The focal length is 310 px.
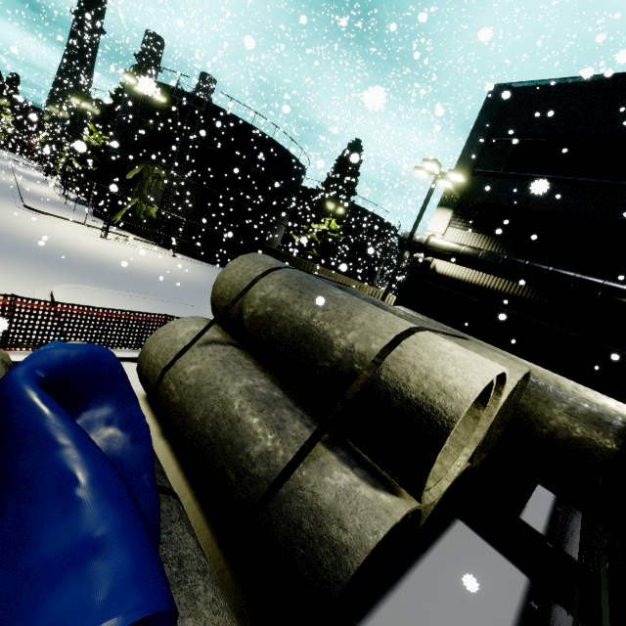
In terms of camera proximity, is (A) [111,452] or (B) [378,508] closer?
(A) [111,452]

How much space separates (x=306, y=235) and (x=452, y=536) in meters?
31.7

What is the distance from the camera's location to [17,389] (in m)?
2.32

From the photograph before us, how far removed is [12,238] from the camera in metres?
14.0

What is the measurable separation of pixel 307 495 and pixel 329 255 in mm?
36257

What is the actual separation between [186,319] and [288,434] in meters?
3.76

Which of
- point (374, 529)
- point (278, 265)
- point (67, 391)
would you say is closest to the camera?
point (67, 391)

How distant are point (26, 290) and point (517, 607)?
14165 mm

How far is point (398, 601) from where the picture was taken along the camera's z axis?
4.54 m

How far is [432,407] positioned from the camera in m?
3.52

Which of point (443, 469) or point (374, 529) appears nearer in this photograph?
point (374, 529)

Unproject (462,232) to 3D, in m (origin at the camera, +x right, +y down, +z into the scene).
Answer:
(7.47, -4.04, 15.68)

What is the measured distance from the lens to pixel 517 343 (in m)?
13.5

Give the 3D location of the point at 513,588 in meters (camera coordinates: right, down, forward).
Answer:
(3.59, 4.94, 5.61)

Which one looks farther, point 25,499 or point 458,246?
point 458,246

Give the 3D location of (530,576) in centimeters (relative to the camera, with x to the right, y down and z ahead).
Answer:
(422, 511, 607)

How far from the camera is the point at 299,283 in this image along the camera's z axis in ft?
19.1

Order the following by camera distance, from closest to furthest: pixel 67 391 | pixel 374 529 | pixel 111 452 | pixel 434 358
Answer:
1. pixel 111 452
2. pixel 67 391
3. pixel 374 529
4. pixel 434 358

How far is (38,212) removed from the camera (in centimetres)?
2103

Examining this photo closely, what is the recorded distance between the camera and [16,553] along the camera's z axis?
5.42ft

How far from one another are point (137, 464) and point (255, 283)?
13.0ft

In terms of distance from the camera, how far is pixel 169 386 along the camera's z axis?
538cm

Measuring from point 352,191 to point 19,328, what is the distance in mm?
34086
